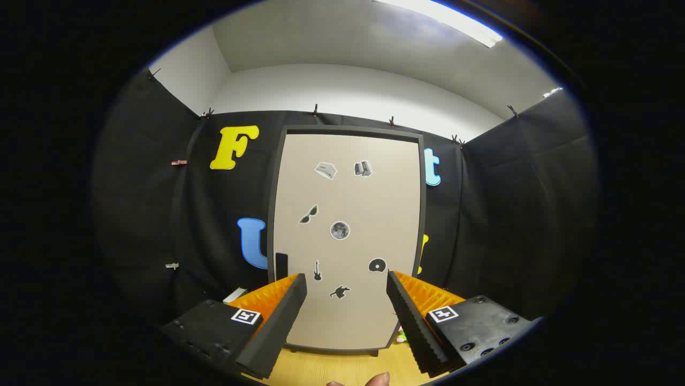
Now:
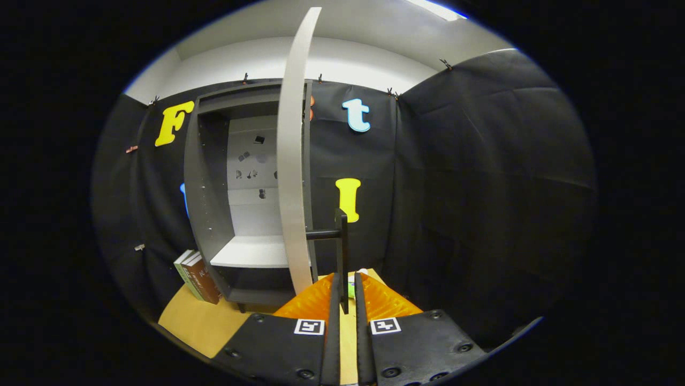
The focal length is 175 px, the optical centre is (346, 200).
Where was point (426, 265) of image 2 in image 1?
hidden
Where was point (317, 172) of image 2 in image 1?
hidden
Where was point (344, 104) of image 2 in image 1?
hidden
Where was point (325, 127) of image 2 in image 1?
hidden
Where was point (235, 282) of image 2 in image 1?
hidden
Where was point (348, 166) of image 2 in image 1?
hidden
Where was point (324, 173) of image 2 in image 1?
hidden
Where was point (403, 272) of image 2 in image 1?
hidden
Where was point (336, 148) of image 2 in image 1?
hidden
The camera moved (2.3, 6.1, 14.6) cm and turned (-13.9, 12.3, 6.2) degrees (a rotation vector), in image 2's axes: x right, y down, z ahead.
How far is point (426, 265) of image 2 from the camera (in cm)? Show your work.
In image 1: hidden, so can't triangulate
Depth ~ 101.6 cm
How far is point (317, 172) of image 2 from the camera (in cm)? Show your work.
In image 1: hidden, so can't triangulate
Depth ~ 107.2 cm
